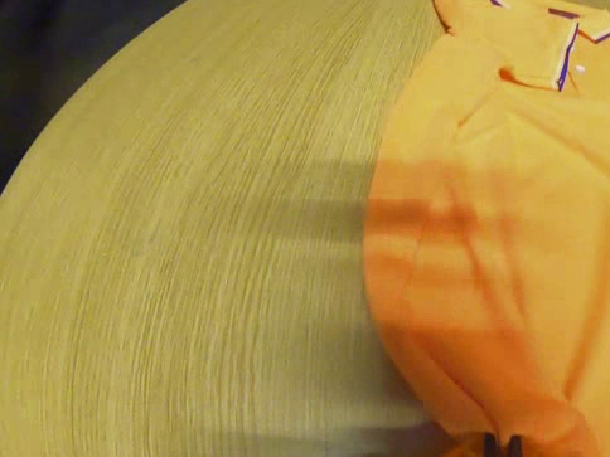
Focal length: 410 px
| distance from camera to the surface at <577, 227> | 18 centimetres |
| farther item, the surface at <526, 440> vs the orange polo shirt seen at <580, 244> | the orange polo shirt seen at <580, 244> |
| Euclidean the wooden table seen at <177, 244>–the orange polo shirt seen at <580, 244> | 23 centimetres |
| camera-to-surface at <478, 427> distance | 13 centimetres |
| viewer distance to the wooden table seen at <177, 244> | 23 centimetres |
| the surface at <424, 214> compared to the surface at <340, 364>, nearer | the surface at <340, 364> |
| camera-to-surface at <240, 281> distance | 20 centimetres |
